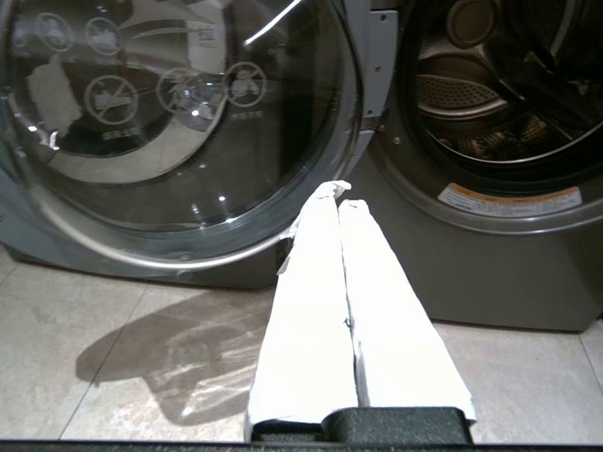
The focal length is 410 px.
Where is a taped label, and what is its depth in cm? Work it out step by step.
Pixel: (492, 206)
Endpoints: (438, 199), (581, 203)
Size in pixels = sqrt((581 - 438)^2 + (203 - 199)^2) = 143 px
Real size ≈ 24.2 cm
Depth = focal length * real size / size in pixels = 410 * 24.2 / 143 = 69.4 cm
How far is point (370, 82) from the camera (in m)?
0.528
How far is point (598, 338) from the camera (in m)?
0.906
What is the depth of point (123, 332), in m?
0.860
